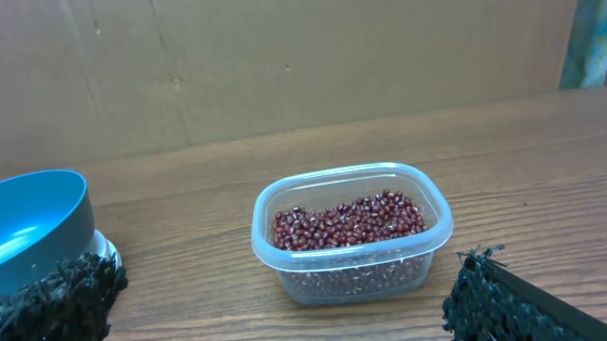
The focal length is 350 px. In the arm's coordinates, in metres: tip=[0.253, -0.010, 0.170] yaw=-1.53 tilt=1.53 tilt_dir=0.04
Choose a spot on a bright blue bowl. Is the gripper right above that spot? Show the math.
Bright blue bowl: pixel (21, 222)
Going straight down, the gripper lands: below the picture
Gap right in the picture ~ -0.312 m
Gap up in the picture ~ 0.228 m
Picture right, in the arm's axes = (cos(yaw), sin(yaw)) = (cos(-1.53), sin(-1.53)) = (0.041, -0.999)
Picture up, in the arm's axes = (-sin(yaw), cos(yaw)) = (0.999, 0.041)
Move = gap right * picture right + gap up * picture up = -0.312 * (0.041, -0.999) + 0.228 * (0.999, 0.041) = (0.215, 0.321) m
New position = tip + move = (0.253, -0.010) + (0.215, 0.321) = (0.468, 0.311) m
Distance to move = sqrt(0.215**2 + 0.321**2) = 0.386 m
Lined up (within 0.02 m)? 0.386 >= 0.02, so no
